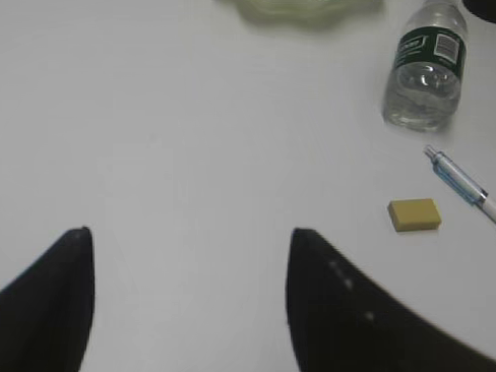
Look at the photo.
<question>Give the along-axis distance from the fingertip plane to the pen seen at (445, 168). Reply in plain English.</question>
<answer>Along the tool axis, the pen seen at (445, 168) sits beyond the tool tip by 27.6 cm.</answer>
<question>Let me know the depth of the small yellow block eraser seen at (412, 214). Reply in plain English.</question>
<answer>In this image, the depth of the small yellow block eraser seen at (412, 214) is roughly 38.0 cm.</answer>
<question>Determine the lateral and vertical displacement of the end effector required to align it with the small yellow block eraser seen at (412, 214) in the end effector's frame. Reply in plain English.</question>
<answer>To line the gripper up with the small yellow block eraser seen at (412, 214) in its own frame, it should move 17.2 cm to the right and 11.9 cm down.</answer>
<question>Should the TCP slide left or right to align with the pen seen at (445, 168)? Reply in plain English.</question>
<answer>In the photo, the pen seen at (445, 168) is found to the right of the gripper.</answer>
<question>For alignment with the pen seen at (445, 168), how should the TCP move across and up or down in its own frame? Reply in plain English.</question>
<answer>The alignment correction needed for the pen seen at (445, 168) in the gripper's own frame is 21.4 cm to the right and 10.0 cm down.</answer>
